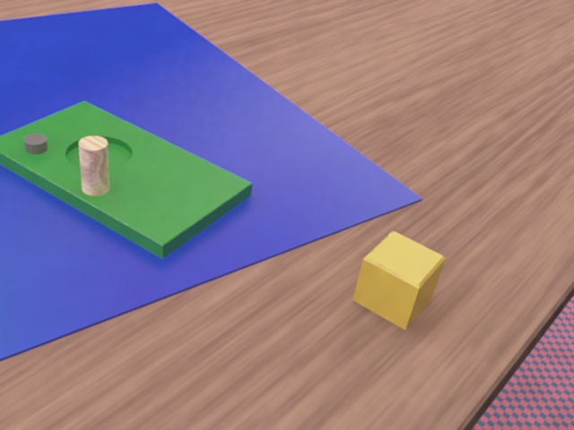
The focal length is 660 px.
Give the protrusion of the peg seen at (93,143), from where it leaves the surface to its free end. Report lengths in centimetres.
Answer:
3.2 centimeters.
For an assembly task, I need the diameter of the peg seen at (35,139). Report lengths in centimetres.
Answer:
1.4 centimeters.
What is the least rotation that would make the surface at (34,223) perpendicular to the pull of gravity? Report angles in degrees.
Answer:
0°.
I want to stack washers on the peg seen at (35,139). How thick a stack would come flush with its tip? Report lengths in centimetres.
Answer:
0.7 centimeters.
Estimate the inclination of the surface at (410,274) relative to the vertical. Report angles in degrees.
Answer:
88°.
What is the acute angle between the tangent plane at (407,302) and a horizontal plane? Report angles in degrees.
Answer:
90°.
